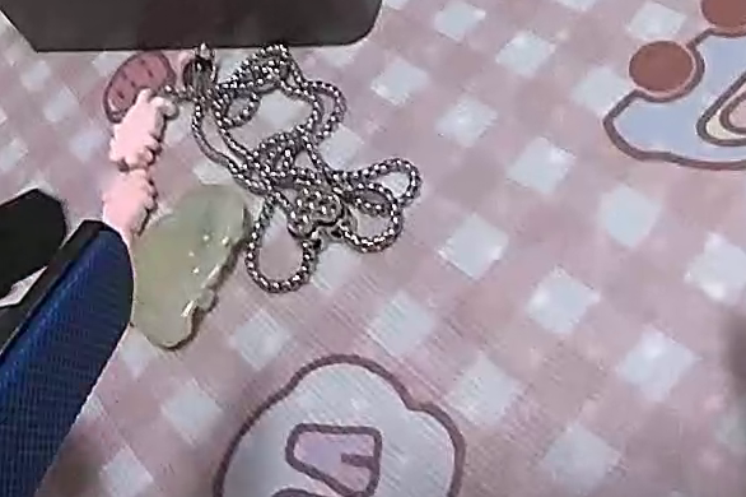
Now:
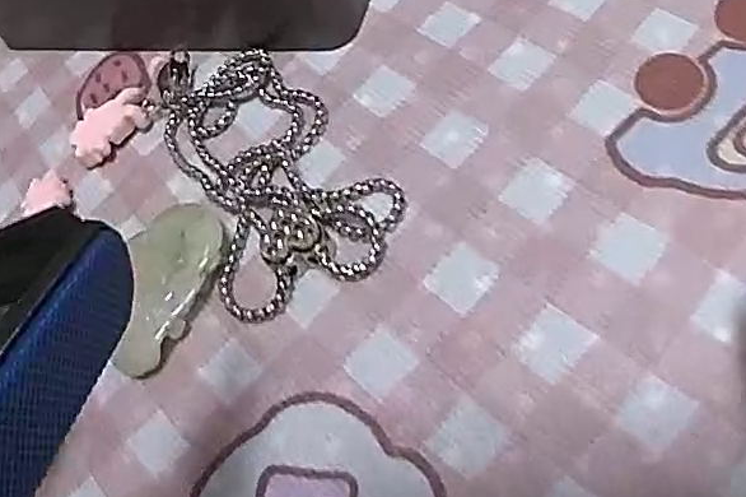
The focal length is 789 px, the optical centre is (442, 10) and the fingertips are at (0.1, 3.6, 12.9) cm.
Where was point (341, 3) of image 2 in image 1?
[357, 2]
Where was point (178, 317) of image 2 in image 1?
[207, 289]
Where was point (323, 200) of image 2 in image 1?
[344, 179]
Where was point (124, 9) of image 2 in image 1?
[148, 12]
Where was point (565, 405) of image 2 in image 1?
[572, 358]
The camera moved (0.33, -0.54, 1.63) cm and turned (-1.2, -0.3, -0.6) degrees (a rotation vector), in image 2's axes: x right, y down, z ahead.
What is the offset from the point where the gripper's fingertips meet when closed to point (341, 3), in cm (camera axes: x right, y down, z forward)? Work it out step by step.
Same point in image 1: (357, 2)
Lens distortion: small
Without the rotation = (357, 2) rotated by (1.2, 0.3, 0.6) degrees = (361, -15)
Disparity in x = 361 - 341 = 20 px
Pixels from centre = 361 - 442 = -81 px
Depth = (focal length * move right - pixels from centre * move ahead) / disparity = (789 * 0.33 - (-81) * 1.63) / 20 = (260.37 - (-132.03)) / 20 = 392.4 / 20 = 19.6 cm
Right of the camera = (x - centre x) * depth / focal length = (341 - 442) * 19.6 / 789 = -2.5 cm
Down from the camera = (y - centre y) * depth / focal length = (3 - 10) * 19.6 / 789 = -0.2 cm
From the fingertips = (right, down, depth) - fingertips = (-2.5, -0.2, 19.6) - (0.1, 3.6, 12.9) = (-2.6, -3.8, 6.7) cm
Between the fingers? no
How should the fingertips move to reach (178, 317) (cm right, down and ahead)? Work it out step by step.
Same point in image 1: (207, 289)
Lens distortion: too large to triangulate
Depth ≈ 15.7 cm
Right of the camera ≈ -5.8 cm
Down from the camera ≈ 6.8 cm
From the fingertips = (right, down, depth) - fingertips = (-5.8, 6.8, 15.7) - (0.1, 3.6, 12.9) = (-5.9, 3.2, 2.8) cm
Between the fingers? no
